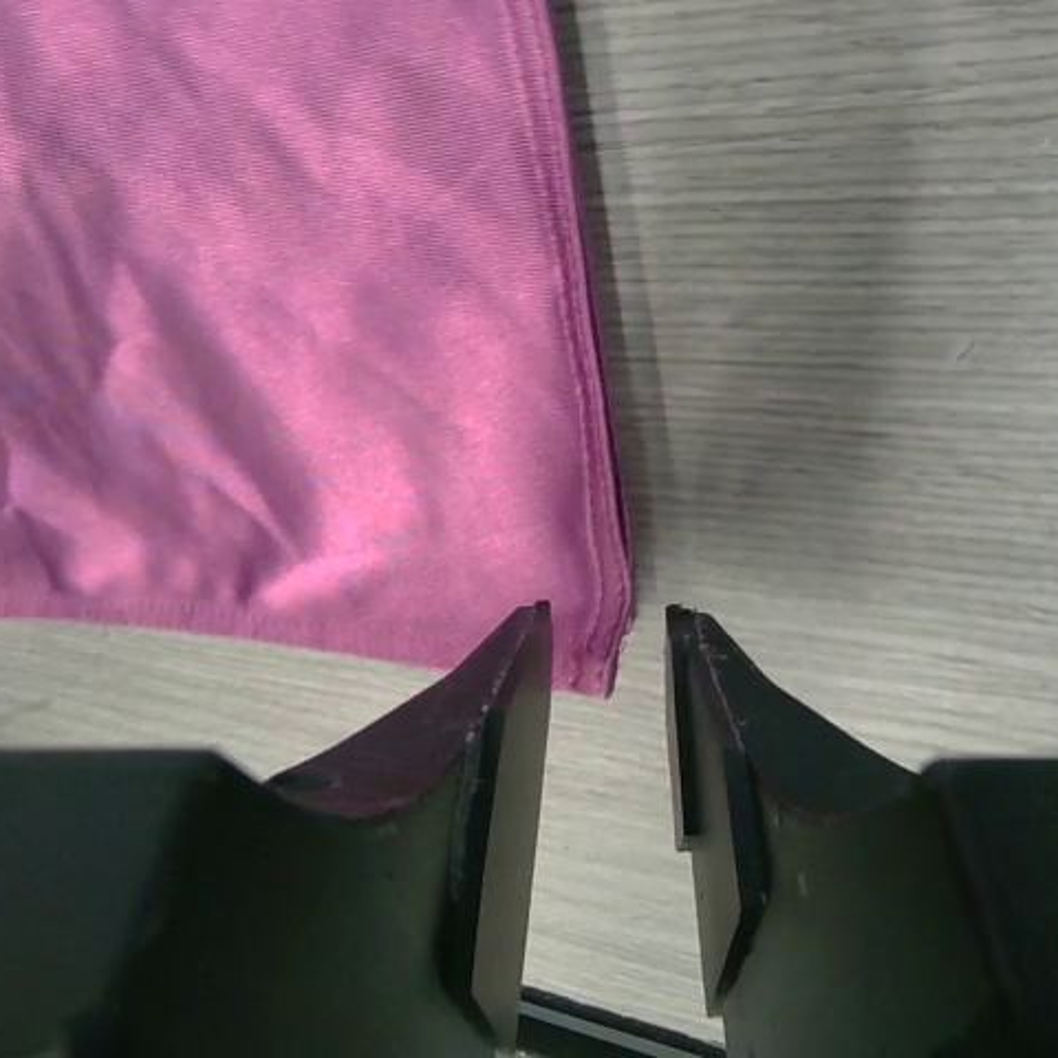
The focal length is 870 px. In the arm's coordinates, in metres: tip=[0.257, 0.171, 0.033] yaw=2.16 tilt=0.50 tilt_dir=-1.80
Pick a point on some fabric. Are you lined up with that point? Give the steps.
Fabric: pixel (261, 362)
Spot straight below the gripper: (650, 568)
Error right in the image ≈ -0.081 m
Error up in the image ≈ 0.034 m
Image right, in the arm's axes = (cos(yaw), sin(yaw)) = (cos(2.16), sin(2.16)) = (-0.556, 0.831)
Image up, in the arm's axes = (-sin(yaw), cos(yaw)) = (-0.831, -0.556)
Move = error right × image right + error up × image up = -0.081 × (-0.556, 0.831) + 0.034 × (-0.831, -0.556) = (0.017, -0.086) m
Target = tip + move = (0.257, 0.171) + (0.017, -0.086) = (0.274, 0.085) m
Distance to move = √(0.017² + (-0.086)²) = 0.088 m
Lined up (within 0.02 m)? 0.088 ≥ 0.02, so no
